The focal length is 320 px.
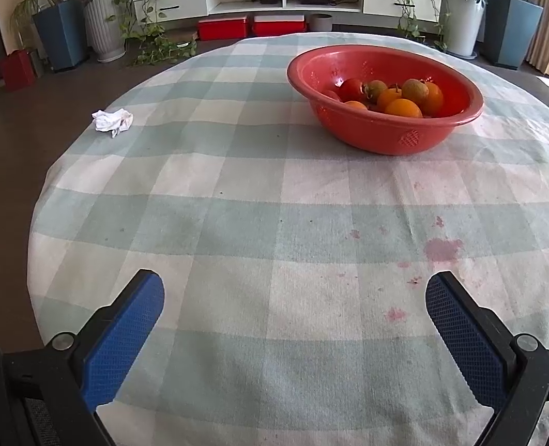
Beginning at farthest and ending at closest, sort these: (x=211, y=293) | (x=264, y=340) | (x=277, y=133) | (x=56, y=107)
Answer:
(x=56, y=107), (x=277, y=133), (x=211, y=293), (x=264, y=340)

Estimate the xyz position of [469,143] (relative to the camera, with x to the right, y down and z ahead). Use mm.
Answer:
(203, -78, 281)

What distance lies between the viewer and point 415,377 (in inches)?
5.86

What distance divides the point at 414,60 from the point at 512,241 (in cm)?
24.1

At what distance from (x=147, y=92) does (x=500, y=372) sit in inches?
17.60

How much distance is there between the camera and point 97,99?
1.487 metres

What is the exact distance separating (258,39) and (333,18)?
1.824 metres

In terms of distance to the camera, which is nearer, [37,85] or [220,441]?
[220,441]

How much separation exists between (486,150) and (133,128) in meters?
0.384

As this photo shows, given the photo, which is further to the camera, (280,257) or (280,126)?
(280,126)

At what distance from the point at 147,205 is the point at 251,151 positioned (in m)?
0.106

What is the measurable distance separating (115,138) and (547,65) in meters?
2.760

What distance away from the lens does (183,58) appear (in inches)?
67.52

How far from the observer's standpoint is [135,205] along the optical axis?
0.799ft

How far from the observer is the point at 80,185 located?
0.851 ft

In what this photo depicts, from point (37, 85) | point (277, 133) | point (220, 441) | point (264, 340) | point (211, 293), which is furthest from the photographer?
point (37, 85)

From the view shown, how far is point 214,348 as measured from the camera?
16.8 cm

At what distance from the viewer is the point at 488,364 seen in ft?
0.209

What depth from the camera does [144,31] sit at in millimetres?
1714

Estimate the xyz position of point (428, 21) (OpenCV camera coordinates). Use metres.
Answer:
(0.975, -1.260, 1.557)

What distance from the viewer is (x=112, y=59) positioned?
1884mm

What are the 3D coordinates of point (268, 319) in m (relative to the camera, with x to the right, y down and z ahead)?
(-0.004, 0.056, 0.180)

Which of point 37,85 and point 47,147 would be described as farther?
point 37,85
